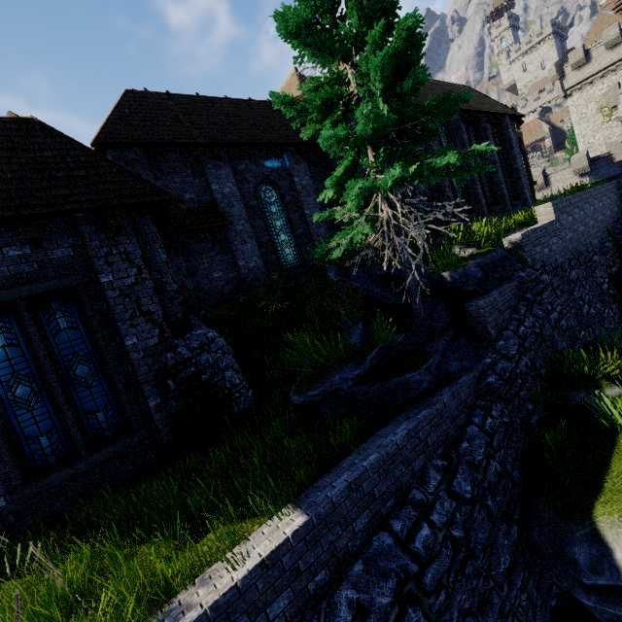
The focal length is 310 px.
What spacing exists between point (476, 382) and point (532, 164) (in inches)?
3265

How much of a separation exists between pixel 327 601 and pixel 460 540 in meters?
2.35

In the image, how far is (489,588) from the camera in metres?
5.06

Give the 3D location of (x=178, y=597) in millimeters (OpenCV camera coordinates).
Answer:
(-1555, 3356, 3646)

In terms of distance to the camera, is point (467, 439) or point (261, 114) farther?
point (261, 114)

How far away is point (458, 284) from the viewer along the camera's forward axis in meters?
7.58

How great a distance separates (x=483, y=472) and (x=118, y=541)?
643 centimetres

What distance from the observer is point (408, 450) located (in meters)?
5.41

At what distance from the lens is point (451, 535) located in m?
4.95

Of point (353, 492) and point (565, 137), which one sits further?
point (565, 137)

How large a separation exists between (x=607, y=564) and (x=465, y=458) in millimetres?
2117

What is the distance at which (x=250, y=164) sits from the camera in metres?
12.9

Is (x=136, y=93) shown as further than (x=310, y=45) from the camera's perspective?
Yes

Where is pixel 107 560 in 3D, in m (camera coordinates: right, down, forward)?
(-2.86, 3.50, 4.37)

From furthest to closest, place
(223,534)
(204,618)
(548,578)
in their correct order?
(548,578)
(223,534)
(204,618)

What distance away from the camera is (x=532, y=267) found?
9.10 meters

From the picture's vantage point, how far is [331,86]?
25.8ft

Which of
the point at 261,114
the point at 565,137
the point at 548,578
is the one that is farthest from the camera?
the point at 565,137

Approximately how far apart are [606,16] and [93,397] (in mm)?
94049

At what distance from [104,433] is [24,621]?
11.8 feet

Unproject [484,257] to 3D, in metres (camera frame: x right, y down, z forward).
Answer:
(4.73, -1.47, 8.48)

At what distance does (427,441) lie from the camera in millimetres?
5707

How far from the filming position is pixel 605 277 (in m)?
12.3
